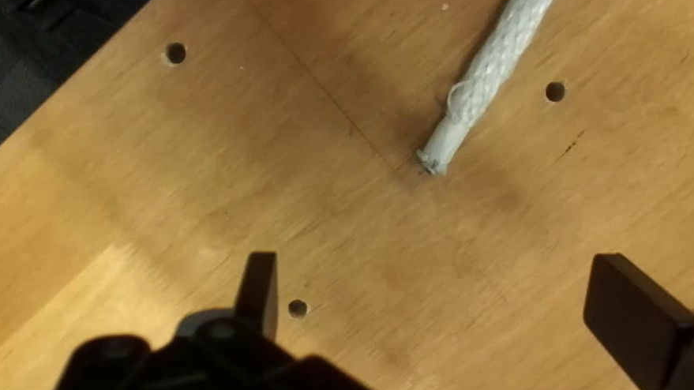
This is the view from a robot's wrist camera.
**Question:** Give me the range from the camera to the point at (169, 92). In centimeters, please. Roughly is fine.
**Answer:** 26

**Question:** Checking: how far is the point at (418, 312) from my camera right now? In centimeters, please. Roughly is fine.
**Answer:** 29

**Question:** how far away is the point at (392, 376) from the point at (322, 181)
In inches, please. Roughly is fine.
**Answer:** 4

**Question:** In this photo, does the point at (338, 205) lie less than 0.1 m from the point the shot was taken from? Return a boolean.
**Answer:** false

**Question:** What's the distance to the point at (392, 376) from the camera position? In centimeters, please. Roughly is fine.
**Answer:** 29

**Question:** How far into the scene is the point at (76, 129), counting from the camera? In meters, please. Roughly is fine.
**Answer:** 0.27

